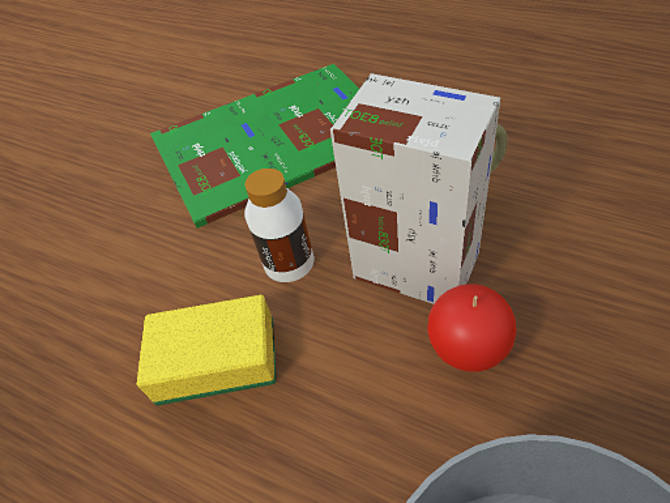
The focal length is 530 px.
Prompt: Range to the sponge located at (207, 350)?
A: 15.6 inches
B: 22.5 inches
Response: A

Prompt: So how far away from us is the point at (156, 319) in this picture?
A: 16.5 inches
B: 8.3 inches
Response: A

Prompt: Is the separation between the box located at (414, 182) and the camera under 20 inches?
A: No
B: Yes
Response: B

Prompt: I wonder if the bottle located at (277, 226) is further away from the camera than the book located at (255, 141).
A: Yes
B: No
Response: B

